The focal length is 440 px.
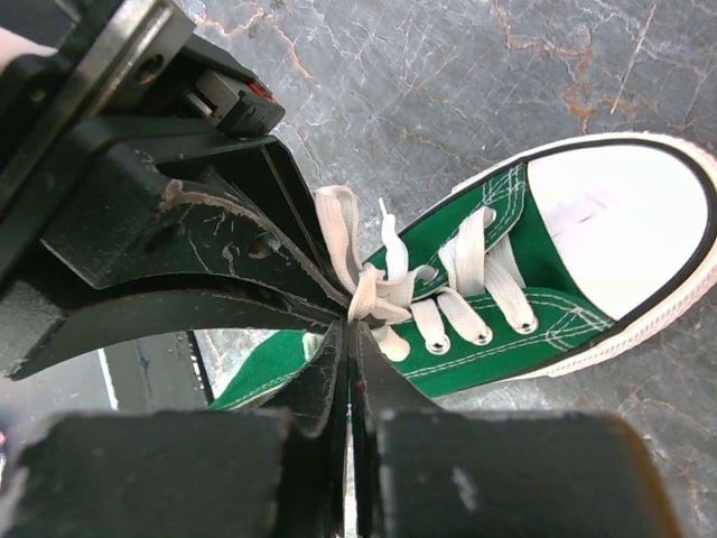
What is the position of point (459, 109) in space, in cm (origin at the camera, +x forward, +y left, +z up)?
(23.0, -5.4, 8.5)

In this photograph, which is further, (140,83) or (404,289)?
(404,289)

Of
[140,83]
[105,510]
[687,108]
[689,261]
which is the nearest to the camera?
[105,510]

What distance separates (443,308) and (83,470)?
149 millimetres

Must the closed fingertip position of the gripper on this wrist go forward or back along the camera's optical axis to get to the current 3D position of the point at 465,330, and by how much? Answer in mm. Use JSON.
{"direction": "forward", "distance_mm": 19}

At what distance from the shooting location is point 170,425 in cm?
3.4

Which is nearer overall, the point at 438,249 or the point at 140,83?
the point at 140,83

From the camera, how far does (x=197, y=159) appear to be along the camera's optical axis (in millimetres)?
87

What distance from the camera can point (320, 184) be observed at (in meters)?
0.279

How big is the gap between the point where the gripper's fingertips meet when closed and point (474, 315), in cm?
4.9

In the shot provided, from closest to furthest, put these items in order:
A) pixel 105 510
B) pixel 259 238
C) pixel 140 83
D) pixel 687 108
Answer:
pixel 105 510 < pixel 140 83 < pixel 259 238 < pixel 687 108

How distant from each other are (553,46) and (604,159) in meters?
0.078

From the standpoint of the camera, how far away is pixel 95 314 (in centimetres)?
8.1

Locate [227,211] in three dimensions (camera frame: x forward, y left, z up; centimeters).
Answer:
(8.6, 2.5, 1.2)

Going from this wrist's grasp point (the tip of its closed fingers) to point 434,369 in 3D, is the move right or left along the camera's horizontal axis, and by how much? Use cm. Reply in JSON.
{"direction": "right", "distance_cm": 3.4}

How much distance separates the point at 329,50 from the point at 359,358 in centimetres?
23.5

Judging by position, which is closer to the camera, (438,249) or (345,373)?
(345,373)

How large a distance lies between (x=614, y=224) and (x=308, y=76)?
0.701 feet

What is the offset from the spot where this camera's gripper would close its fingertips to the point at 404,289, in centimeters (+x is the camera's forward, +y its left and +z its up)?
(2.7, -2.1, 1.3)

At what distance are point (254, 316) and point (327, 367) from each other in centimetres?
3.4

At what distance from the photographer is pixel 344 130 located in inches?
10.64

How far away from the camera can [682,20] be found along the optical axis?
0.178m

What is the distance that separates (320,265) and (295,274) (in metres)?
0.026

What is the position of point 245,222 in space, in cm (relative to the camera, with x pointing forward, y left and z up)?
(9.4, 2.4, 1.0)

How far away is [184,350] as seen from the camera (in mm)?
347

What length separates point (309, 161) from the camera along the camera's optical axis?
28.4cm

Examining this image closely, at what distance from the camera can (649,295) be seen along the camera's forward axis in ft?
0.493
